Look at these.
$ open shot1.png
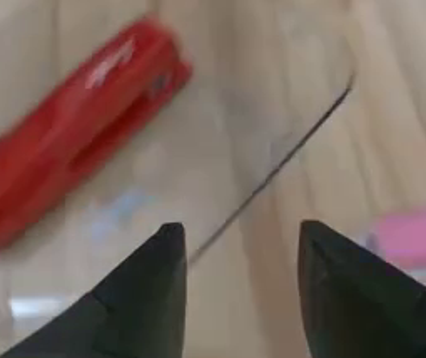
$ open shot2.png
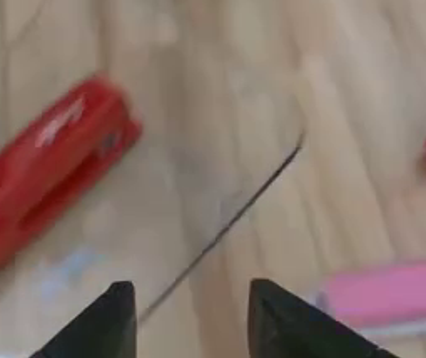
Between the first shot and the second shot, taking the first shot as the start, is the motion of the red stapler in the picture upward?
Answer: No
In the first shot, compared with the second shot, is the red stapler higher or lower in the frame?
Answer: Higher
